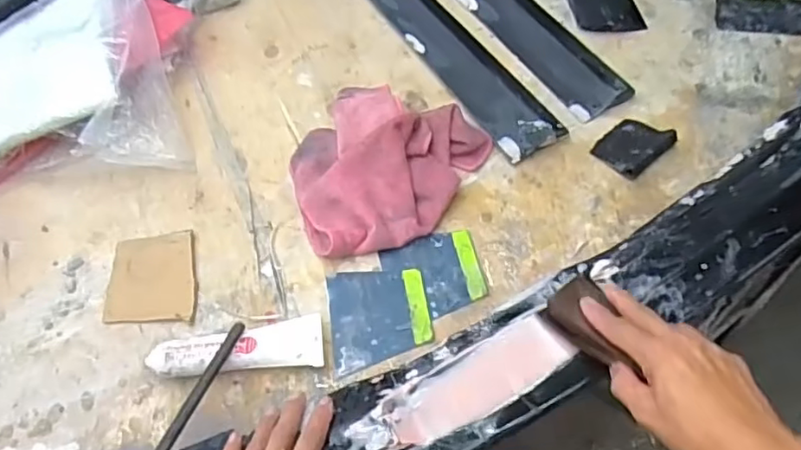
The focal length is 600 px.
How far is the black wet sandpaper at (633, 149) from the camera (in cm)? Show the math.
Endpoints: (620, 174), (673, 129)
Actual size ~ 7.8 cm
Apparent size = sqrt((673 - 620)**2 + (174 - 129)**2) = 70 px
Depth = focal length * actual size / apparent size = 600 * 7.8 / 70 = 66.9 cm
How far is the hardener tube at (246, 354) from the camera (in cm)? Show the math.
Endpoints: (146, 356), (323, 343)
Actual size ~ 17.3 cm
Apparent size = sqrt((323 - 146)**2 + (356 - 343)**2) = 177 px
Depth = focal length * actual size / apparent size = 600 * 17.3 / 177 = 58.6 cm
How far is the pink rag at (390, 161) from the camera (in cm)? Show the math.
Endpoints: (291, 157), (488, 157)
Actual size ~ 22.4 cm
Apparent size = 488 - 291 = 197 px
Depth = focal length * actual size / apparent size = 600 * 22.4 / 197 = 68.2 cm
